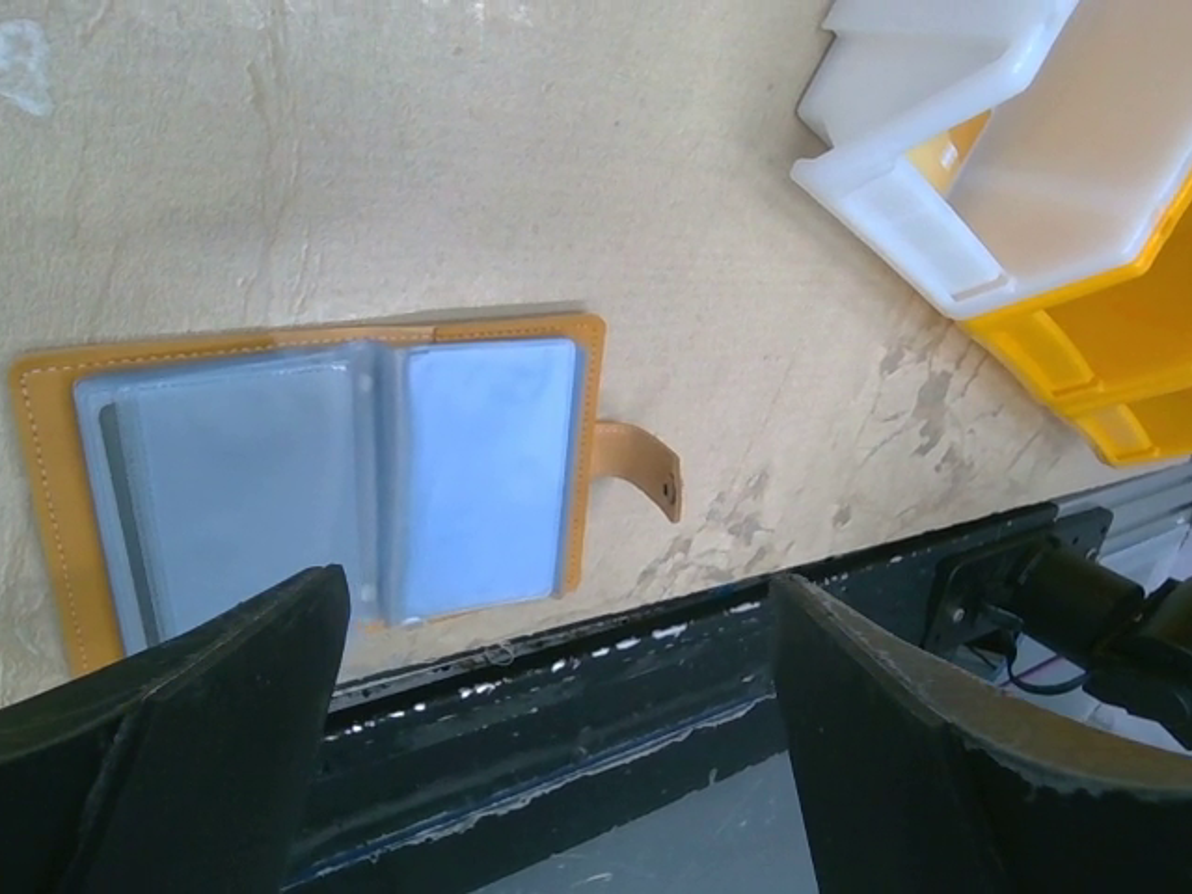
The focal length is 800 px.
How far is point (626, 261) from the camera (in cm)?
26.1
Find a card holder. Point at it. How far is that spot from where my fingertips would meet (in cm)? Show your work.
Where the fingertips would meet: at (554, 585), depth ≈ 14.8 cm
Card holder: at (390, 451), depth ≈ 23.1 cm
Ahead = object depth - fingertip depth = 23.1 - 14.8 = 8.3 cm
Right of the fingertips ≈ -5.2 cm
Down from the fingertips ≈ -2.5 cm
Straight-line distance = √(ahead² + right² + down²) = √(8.3² + (-5.2)² + (-2.5)²) = 10.1 cm
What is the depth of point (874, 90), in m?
0.24
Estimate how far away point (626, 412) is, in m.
0.29
